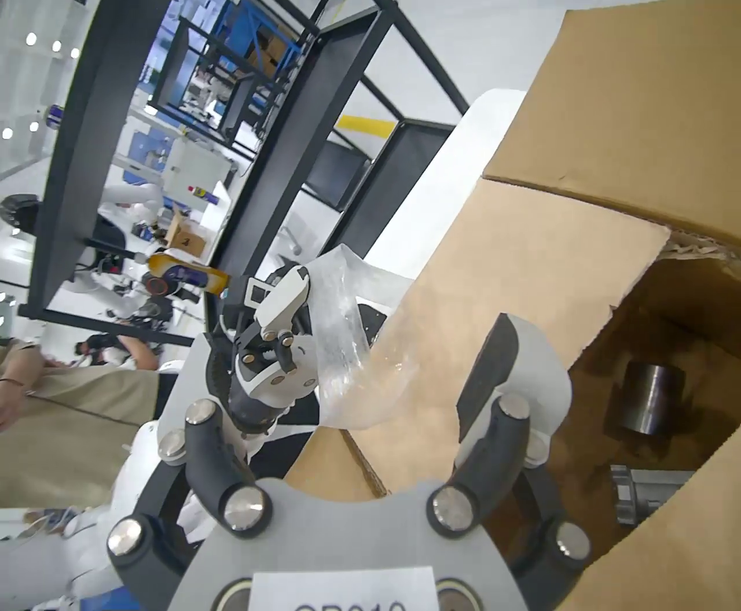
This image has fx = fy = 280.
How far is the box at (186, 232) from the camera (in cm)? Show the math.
True span ≈ 18.6 cm
Edge pixels: (170, 226), (203, 238)
Span in pixels = sqrt((203 - 170)^2 + (238 - 226)^2) = 35 px
Distance = focal length * true span / span in pixels = 280 * 18.6 / 35 = 148.8 cm
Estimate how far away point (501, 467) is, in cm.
6.6
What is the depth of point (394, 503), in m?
0.060
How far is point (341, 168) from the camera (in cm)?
165.7
